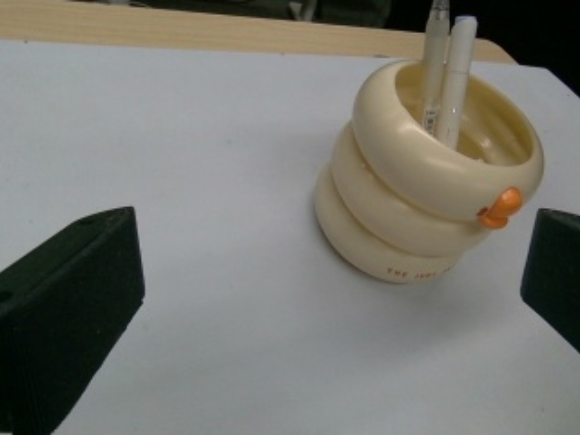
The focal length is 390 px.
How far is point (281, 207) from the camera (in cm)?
25.3
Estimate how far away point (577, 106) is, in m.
0.484
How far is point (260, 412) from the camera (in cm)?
17.8
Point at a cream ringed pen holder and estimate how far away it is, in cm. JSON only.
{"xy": [414, 196], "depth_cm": 18.1}
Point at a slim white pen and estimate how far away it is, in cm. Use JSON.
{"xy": [464, 28], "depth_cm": 19.0}
